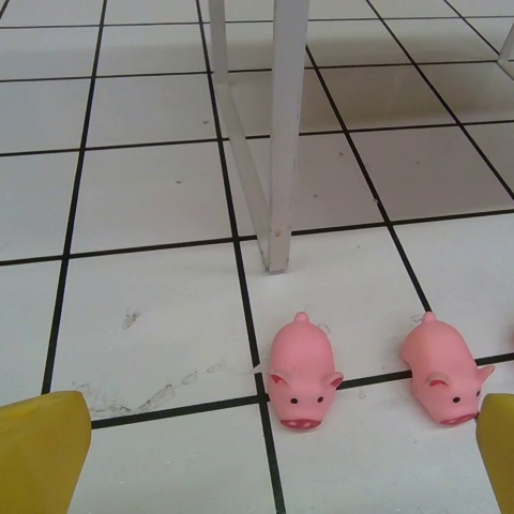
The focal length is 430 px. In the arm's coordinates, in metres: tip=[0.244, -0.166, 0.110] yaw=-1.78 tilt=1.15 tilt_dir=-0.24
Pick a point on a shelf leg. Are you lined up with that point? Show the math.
Shelf leg: pixel (285, 161)
Where the gripper would land if lowered straight down: (261, 501)
Error right in the image ≈ 0.003 m
Error up in the image ≈ 0.121 m
Image right, in the arm's axes = (cos(yaw), sin(yaw)) = (cos(-1.78), sin(-1.78)) = (-0.208, -0.978)
Image up, in the arm's axes = (-sin(yaw), cos(yaw)) = (0.978, -0.208)
Move = error right * image right + error up * image up = 0.003 * (-0.208, -0.978) + 0.121 * (0.978, -0.208) = (0.118, -0.028) m
Goal = tip + move = (0.244, -0.166) + (0.118, -0.028) = (0.362, -0.194) m
Distance to move = sqrt(0.118^2 + (-0.028)^2) = 0.121 m
Lined up (within 0.02 m)? 0.121 >= 0.02, so no
